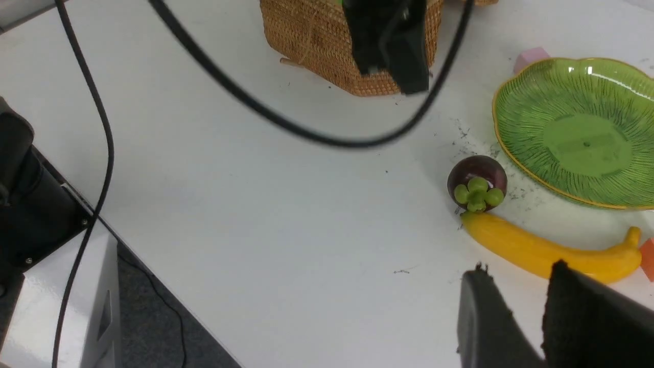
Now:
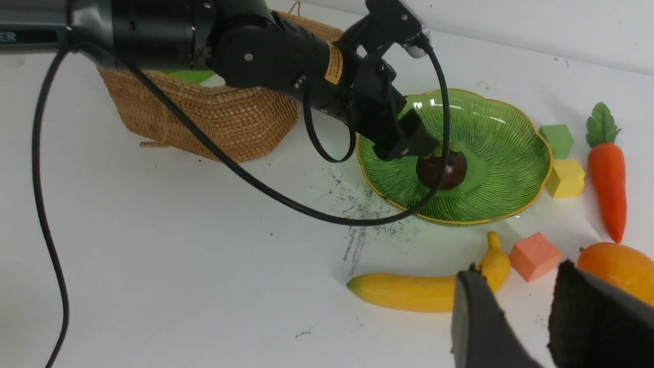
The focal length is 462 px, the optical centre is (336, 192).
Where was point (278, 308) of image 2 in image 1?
[382, 242]
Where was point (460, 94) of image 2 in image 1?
[622, 68]
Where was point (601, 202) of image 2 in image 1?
out of view
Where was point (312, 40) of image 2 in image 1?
moved
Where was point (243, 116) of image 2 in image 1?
hidden
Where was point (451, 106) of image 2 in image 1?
[609, 79]
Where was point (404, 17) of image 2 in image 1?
moved
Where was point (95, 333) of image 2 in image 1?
[215, 223]
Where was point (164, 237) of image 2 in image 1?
[287, 153]
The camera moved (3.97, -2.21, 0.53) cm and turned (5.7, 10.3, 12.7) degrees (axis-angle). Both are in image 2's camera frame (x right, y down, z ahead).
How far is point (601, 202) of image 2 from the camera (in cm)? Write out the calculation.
Same point in image 1: out of view, so can't triangulate
Depth ≈ 55.4 cm
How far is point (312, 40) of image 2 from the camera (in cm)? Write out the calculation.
Same point in image 1: it moved, so can't triangulate
Depth ≈ 36.7 cm
